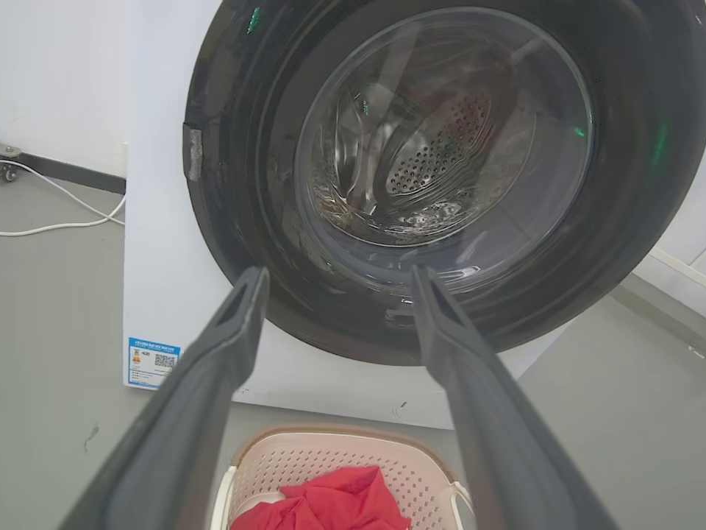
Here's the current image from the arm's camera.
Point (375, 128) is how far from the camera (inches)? 15.4
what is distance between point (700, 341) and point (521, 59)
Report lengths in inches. 66.6
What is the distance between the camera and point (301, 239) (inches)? 16.2
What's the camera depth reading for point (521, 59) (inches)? 12.8
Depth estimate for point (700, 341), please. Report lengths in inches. 54.8
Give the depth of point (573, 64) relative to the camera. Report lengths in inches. 12.4
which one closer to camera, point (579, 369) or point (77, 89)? point (77, 89)
